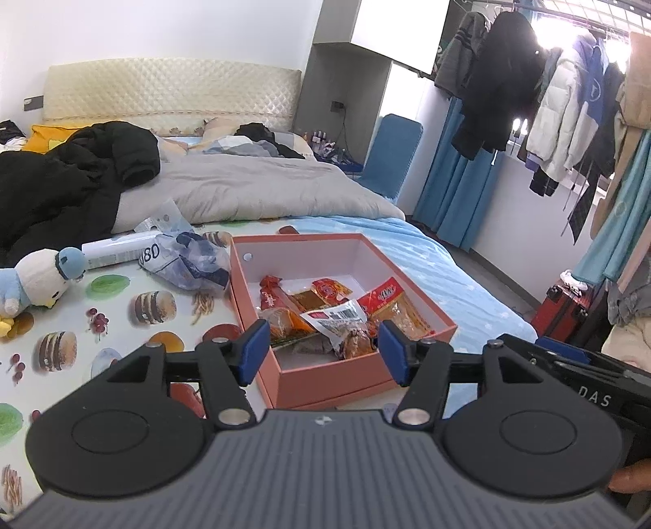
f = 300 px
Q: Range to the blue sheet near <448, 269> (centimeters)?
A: About 90 centimeters from the camera.
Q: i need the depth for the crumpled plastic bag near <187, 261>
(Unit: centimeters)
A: Looks like 54 centimeters.
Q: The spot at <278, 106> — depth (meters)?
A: The depth is 1.93 meters.
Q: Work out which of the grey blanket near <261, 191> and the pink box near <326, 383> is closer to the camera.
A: The pink box, it seems.
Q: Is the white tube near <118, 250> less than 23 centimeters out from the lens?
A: no
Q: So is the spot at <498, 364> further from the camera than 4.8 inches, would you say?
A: no
